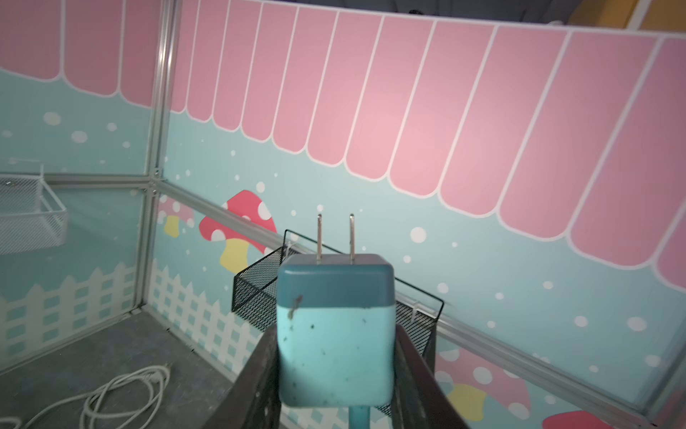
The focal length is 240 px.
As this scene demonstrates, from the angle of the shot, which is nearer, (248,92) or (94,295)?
(248,92)

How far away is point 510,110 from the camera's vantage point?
16.50 inches

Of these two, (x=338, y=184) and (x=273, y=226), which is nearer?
(x=338, y=184)

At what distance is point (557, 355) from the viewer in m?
0.434

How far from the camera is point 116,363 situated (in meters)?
0.636

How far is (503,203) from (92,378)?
999 millimetres

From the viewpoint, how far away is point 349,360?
0.267ft

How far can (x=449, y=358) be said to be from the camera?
0.503 metres

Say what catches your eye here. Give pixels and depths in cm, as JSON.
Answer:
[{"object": "blue plug", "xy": [336, 331], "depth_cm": 8.1}]

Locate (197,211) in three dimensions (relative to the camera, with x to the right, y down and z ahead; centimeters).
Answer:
(-42.3, -0.9, 68.7)

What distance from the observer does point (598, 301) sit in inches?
15.96

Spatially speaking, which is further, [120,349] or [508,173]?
[120,349]

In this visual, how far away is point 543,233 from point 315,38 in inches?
22.99

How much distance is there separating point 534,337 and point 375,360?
0.513 metres

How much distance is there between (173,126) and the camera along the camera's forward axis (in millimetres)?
719

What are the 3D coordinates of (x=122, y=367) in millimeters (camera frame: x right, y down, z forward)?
(-579, 376, 629)

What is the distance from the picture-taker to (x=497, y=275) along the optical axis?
45.4 centimetres

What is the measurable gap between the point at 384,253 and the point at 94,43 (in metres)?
0.828
